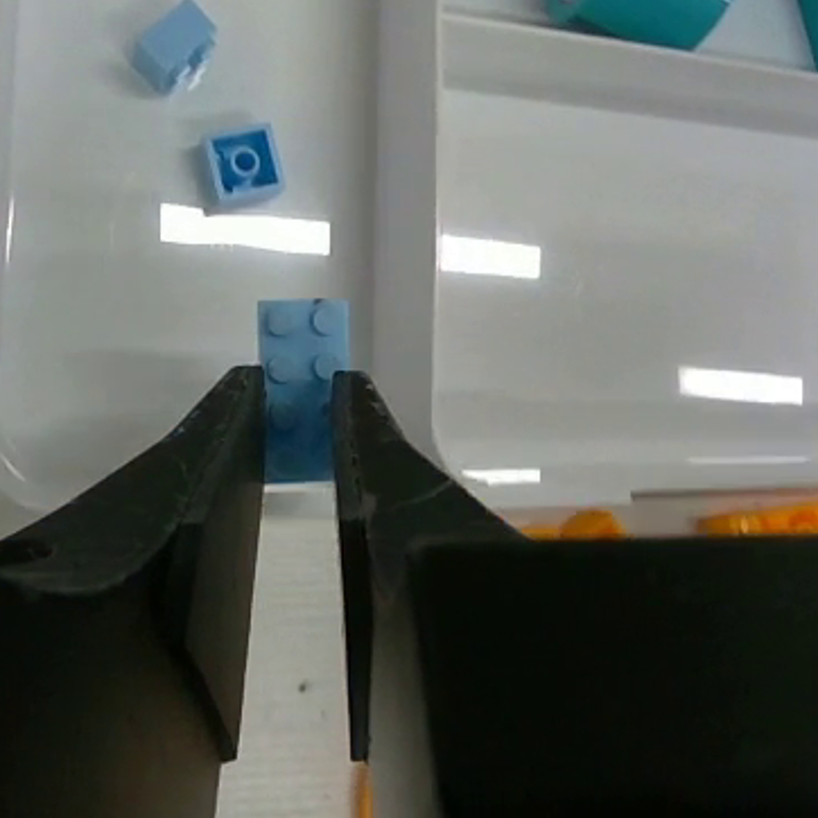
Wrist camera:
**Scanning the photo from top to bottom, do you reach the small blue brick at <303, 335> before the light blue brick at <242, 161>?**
no

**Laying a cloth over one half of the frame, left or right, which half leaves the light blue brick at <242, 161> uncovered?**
right

